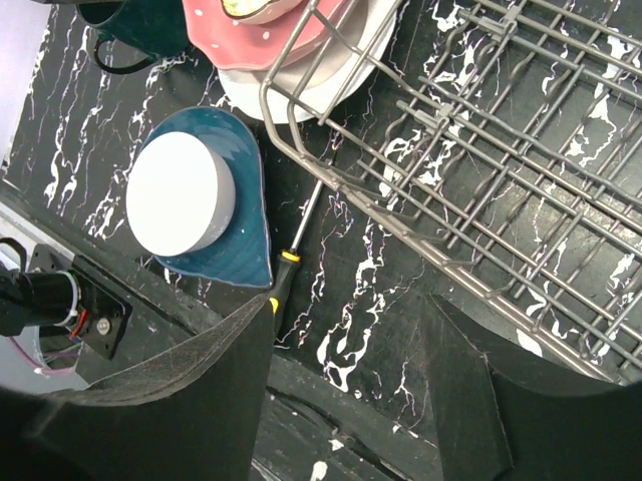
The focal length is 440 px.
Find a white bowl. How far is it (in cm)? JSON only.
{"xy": [182, 195], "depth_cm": 38.2}
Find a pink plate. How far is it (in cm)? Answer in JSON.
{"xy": [241, 47], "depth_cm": 38.0}
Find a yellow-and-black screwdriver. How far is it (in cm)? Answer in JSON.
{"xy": [288, 258], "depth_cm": 38.1}
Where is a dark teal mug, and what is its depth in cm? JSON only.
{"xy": [137, 22], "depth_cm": 41.6}
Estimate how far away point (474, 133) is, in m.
0.328
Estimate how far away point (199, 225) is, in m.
0.372
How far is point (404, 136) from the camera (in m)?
0.358
